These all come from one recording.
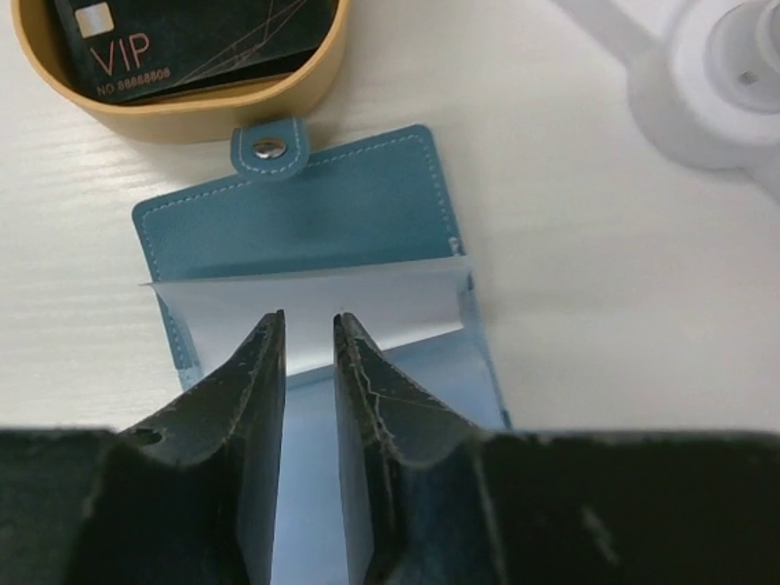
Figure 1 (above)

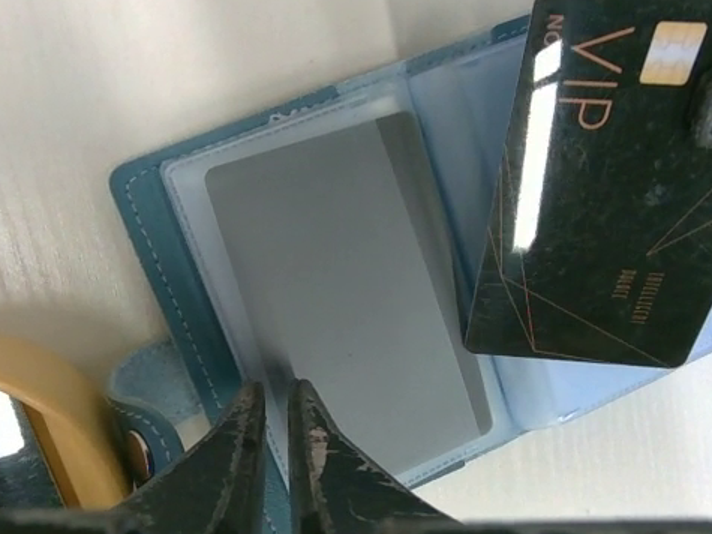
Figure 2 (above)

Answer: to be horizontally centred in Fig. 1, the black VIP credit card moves right.
